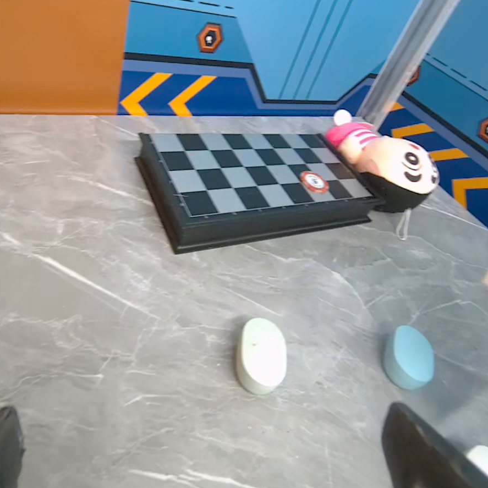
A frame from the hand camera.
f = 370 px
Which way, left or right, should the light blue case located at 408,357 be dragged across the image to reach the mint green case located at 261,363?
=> left
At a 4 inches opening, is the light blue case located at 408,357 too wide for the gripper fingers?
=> No.
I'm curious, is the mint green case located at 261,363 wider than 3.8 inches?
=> No.
